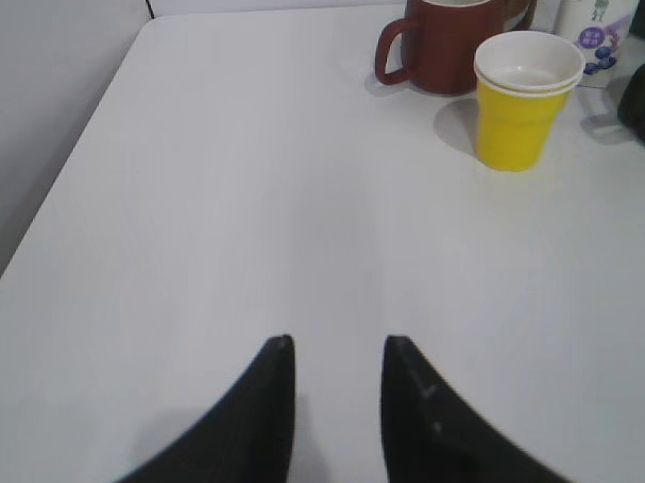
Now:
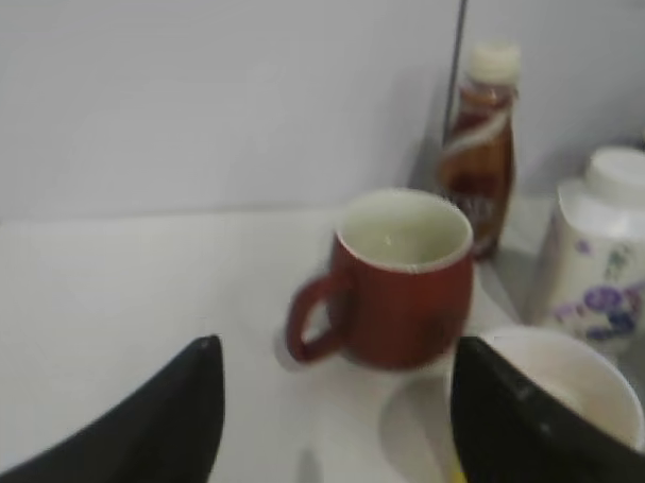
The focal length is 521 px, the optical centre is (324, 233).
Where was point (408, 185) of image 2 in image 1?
out of view
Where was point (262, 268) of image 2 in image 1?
[353, 42]
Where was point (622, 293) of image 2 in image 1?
[604, 31]
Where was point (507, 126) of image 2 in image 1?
out of view
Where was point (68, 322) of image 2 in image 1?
[225, 71]
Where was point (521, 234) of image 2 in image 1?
[552, 20]
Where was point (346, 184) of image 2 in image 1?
out of view
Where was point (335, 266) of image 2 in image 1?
[409, 16]
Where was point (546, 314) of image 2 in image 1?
hidden
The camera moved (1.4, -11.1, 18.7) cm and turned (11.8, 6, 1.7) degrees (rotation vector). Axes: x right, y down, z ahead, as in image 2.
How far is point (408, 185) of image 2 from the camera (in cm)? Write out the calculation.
Same point in image 1: out of view, so can't triangulate
Depth ≈ 46.4 cm
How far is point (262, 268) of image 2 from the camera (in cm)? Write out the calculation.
Same point in image 1: (353, 42)
Lens distortion: small
Without the rotation = (353, 42) rotated by (-11.8, -6, -1.7) degrees = (294, 157)
Disparity in y = 157 − 268 = -111 px
Pixels from centre = 157 − 233 = -76 px
Depth = (focal length × move down − pixels from centre × move ahead) ÷ disparity = (521 × (-11.1) − (-76) × 18.7) ÷ (-111) = (-5783.1 − (-1421.2)) ÷ (-111) = -4361.9 ÷ (-111) = 39.3 cm
